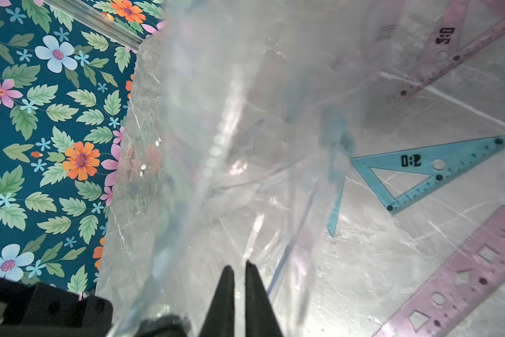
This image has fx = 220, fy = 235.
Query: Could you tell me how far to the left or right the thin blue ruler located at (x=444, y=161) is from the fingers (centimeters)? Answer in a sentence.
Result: For the fingers to line up with the thin blue ruler located at (x=444, y=161), the hand should shift 19.5 centimeters to the right.
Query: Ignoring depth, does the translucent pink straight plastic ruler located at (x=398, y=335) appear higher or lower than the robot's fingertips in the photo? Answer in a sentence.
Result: In the photo, the translucent pink straight plastic ruler located at (x=398, y=335) appears lower than the robot's fingertips.
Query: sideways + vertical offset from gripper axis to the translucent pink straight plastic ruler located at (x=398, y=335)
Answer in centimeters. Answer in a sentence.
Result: To center the translucent pink straight plastic ruler located at (x=398, y=335) on the tool axis, the gripper moves 15.2 centimeters to the right and 14.6 centimeters down.
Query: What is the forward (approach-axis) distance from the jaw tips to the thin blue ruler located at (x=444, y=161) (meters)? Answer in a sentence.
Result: The approach-axis offset between the TCP and the thin blue ruler located at (x=444, y=161) is 0.118 meters.
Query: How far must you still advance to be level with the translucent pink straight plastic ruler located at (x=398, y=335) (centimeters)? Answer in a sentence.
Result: Only counting the approach direction, the translucent pink straight plastic ruler located at (x=398, y=335) is forward of the fingertip plane by 5.0 centimeters.
